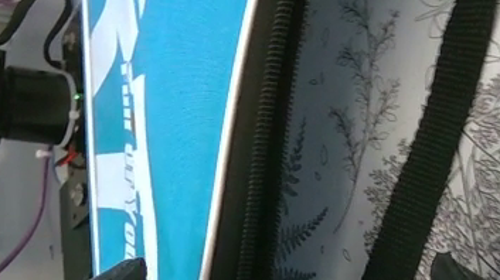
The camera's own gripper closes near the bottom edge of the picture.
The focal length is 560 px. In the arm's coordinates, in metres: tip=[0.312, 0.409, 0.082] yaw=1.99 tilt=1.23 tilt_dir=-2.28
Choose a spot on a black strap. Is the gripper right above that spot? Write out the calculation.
Black strap: at (404, 241)
Where the gripper would land: (433, 272)
Offset right in the picture ≈ -0.010 m
Offset up in the picture ≈ 0.011 m
Picture right, in the arm's axes = (cos(yaw), sin(yaw)) = (cos(1.99), sin(1.99)) = (-0.407, 0.913)
Picture up, in the arm's axes = (-sin(yaw), cos(yaw)) = (-0.913, -0.407)
Move = offset right · picture right + offset up · picture up = -0.010 · (-0.407, 0.913) + 0.011 · (-0.913, -0.407) = (-0.006, -0.014) m
Goal = tip + move = (0.312, 0.409) + (-0.006, -0.014) = (0.306, 0.395) m
Distance to move = √((-0.006)² + (-0.014)²) = 0.015 m
Lined up (within 0.02 m)? 0.015 < 0.02, so yes
